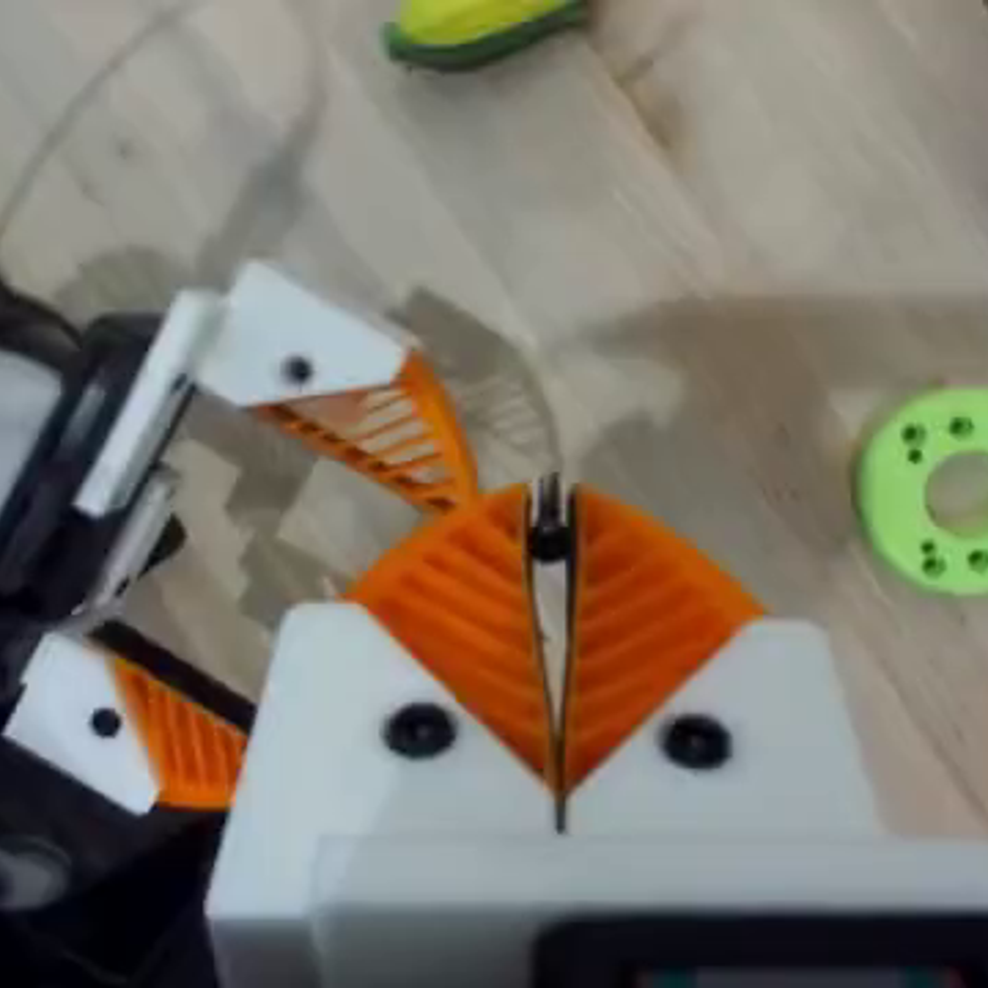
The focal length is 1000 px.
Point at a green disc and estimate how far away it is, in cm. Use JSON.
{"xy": [975, 553], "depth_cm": 43.6}
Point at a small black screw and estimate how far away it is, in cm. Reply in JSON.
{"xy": [432, 725], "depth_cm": 12.8}
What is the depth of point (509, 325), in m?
0.46
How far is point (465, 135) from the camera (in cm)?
44.7
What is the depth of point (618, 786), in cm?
11.3
